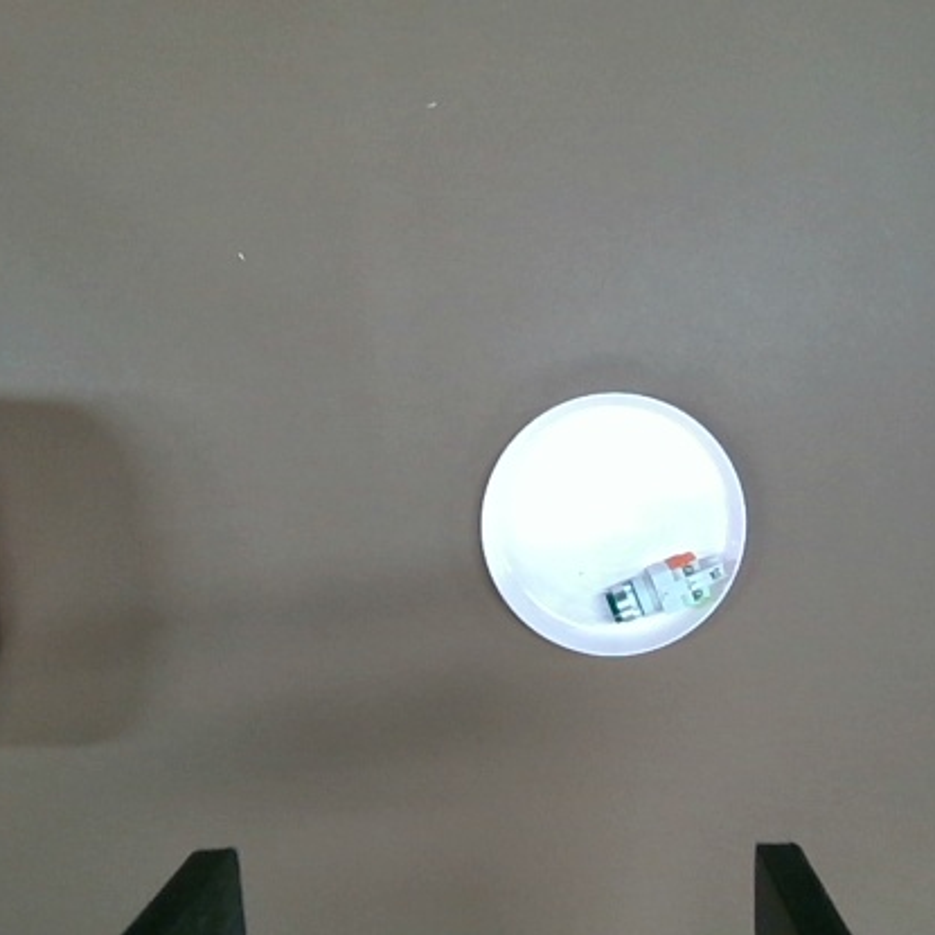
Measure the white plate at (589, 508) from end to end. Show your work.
True size ≈ 18.5 cm
Edges: (612, 393), (612, 656)
Apparent size = 656 − 393 = 263 px
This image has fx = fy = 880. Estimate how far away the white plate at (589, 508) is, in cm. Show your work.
Distance from the camera = focal length × true size / apparent size = 880 × 18.5 / 263 = 61.9 cm
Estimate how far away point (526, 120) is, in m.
0.589
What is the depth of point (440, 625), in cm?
63.7
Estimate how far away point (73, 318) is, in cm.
61.0
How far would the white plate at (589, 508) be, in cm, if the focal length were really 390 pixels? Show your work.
Distance from the camera = focal length × true size / apparent size = 390 × 18.5 / 263 = 27.4 cm
